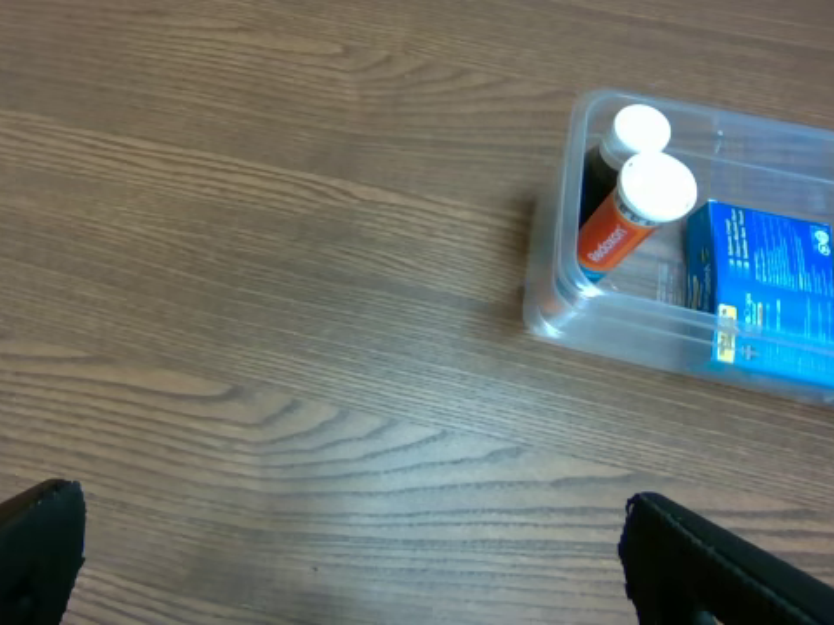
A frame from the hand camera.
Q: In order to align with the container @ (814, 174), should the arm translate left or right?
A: Right.
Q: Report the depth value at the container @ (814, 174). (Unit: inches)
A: 13 inches.
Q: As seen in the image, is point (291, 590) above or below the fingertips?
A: Below.
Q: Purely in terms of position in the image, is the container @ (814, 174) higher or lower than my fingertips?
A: Higher.
